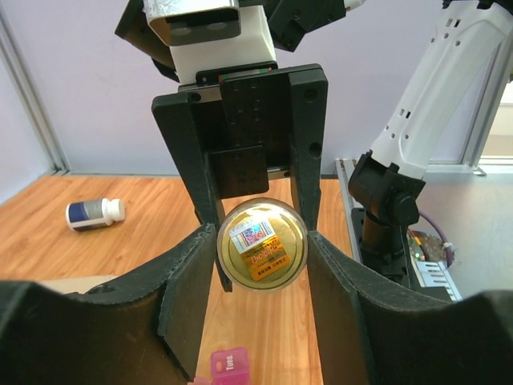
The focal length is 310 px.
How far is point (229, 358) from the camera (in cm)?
32.8
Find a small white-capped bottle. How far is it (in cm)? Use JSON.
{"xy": [98, 212], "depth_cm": 54.5}
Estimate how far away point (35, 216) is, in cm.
61.1
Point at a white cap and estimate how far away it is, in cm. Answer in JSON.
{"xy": [115, 206], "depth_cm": 56.1}
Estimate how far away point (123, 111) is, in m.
0.751
